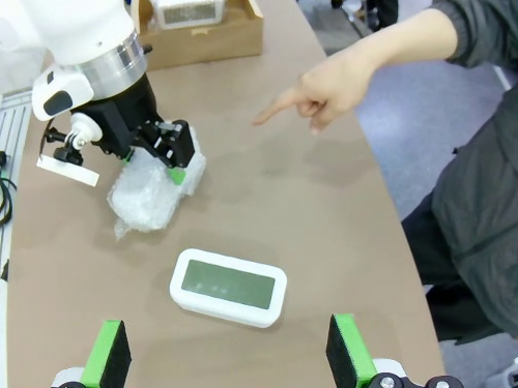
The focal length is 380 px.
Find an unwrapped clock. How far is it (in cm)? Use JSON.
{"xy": [229, 287], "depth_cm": 44.3}
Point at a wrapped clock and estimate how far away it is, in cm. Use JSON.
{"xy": [145, 197], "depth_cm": 46.8}
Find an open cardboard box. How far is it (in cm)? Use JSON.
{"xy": [200, 31], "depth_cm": 62.5}
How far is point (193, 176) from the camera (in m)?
0.524
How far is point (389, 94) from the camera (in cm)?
190.0
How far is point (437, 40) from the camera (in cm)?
40.5
